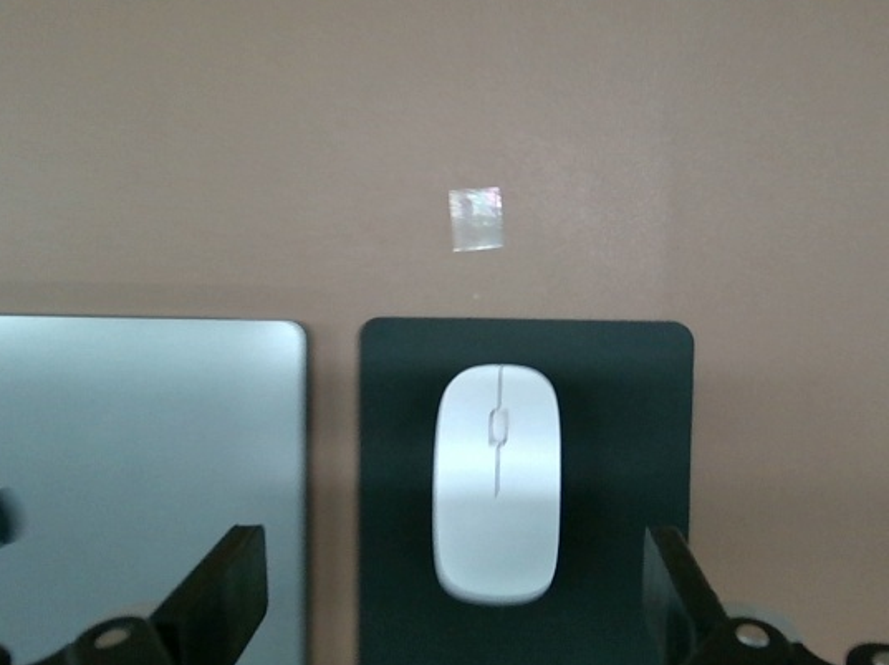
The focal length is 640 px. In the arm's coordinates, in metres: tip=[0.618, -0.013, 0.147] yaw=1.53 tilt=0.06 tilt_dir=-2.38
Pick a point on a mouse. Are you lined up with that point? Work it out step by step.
Mouse: pixel (497, 445)
Where the gripper would land: (488, 418)
Offset right in the picture: about 0.004 m
Offset up in the picture: about -0.012 m
Picture right, in the arm's axes = (cos(yaw), sin(yaw)) = (cos(1.53), sin(1.53)) = (0.041, 0.999)
Picture up, in the arm's axes = (-sin(yaw), cos(yaw)) = (-0.999, 0.041)
Move = offset right * picture right + offset up * picture up = 0.004 * (0.041, 0.999) + (-0.012) * (-0.999, 0.041) = (0.012, 0.004) m
Target = tip + move = (0.618, -0.013) + (0.012, 0.004) = (0.630, -0.009) m
Distance to move = sqrt(0.012^2 + 0.004^2) = 0.013 m
Lined up (within 0.02 m)? 0.013 < 0.02, so yes
